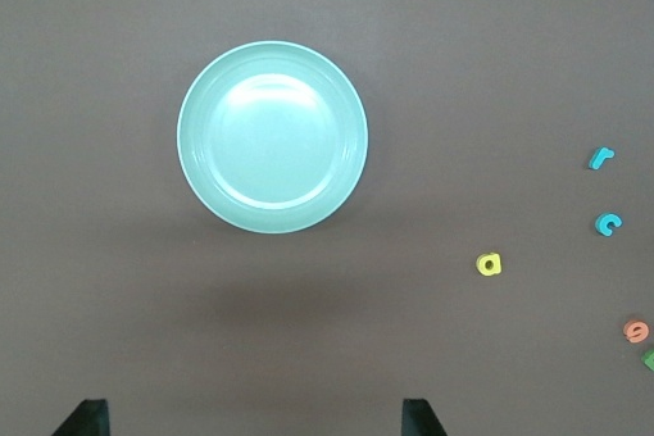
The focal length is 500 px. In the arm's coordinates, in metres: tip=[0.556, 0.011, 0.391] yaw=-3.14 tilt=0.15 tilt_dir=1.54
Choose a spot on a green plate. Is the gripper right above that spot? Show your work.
Green plate: pixel (272, 132)
Going straight down, the gripper lands at: (280, 196)
Offset right in the image: about -0.007 m
Offset up in the image: about 0.069 m
Image right, in the arm's axes = (cos(yaw), sin(yaw)) = (cos(-3.14), sin(-3.14)) = (-1.000, -0.002)
Image up, in the arm's axes = (-sin(yaw), cos(yaw)) = (0.002, -1.000)
Move = offset right * image right + offset up * image up = -0.007 * (-1.000, -0.002) + 0.069 * (0.002, -1.000) = (0.007, -0.069) m
Target = tip + move = (0.556, 0.011) + (0.007, -0.069) = (0.563, -0.058) m
Distance to move = sqrt(0.007^2 + (-0.069)^2) = 0.069 m
Lined up (within 0.02 m)? 0.069 >= 0.02, so no
